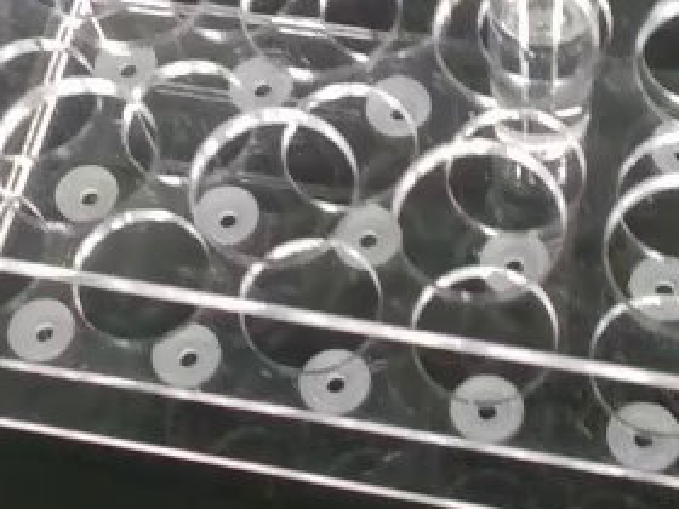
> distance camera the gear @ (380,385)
Not found
> For the log: distance between point (122,347) and point (651,391)?
8.3 centimeters
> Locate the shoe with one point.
Not in the image
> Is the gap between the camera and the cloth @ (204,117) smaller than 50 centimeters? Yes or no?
Not found
